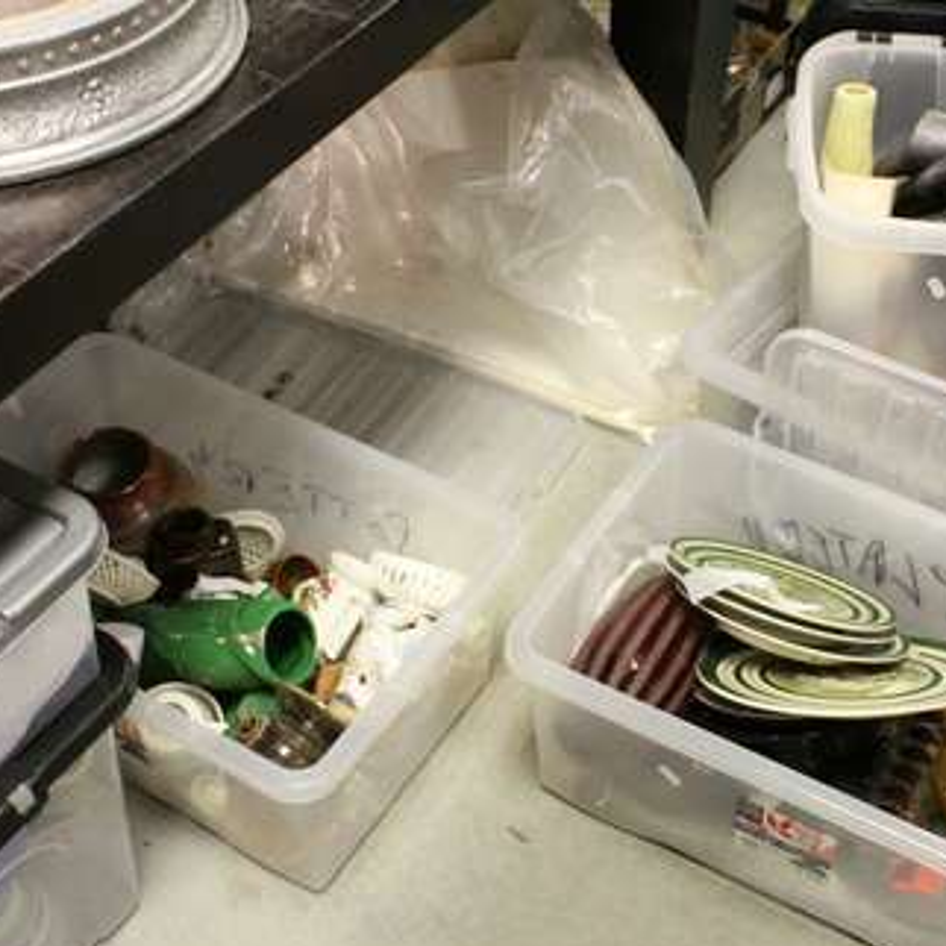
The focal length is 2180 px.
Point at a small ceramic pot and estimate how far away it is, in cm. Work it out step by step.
Location: (227, 641)
Edges: (118, 615), (315, 647)
Apparent size = √((315 - 118)² + (647 - 615)²) = 200 px
Physical size ≈ 18.5 cm
Distance = focal length × physical size / apparent size = 2180 × 18.5 / 200 = 201.7 cm
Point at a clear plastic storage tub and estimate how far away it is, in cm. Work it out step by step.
Location: (318, 524)
Edges: (130, 342), (395, 794)
Apparent size = √((395 - 130)² + (794 - 342)²) = 524 px
Physical size ≈ 52.0 cm
Distance = focal length × physical size / apparent size = 2180 × 52.0 / 524 = 216.3 cm
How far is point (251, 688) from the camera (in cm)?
203.3
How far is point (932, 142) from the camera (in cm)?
224.5
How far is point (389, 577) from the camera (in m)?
2.15
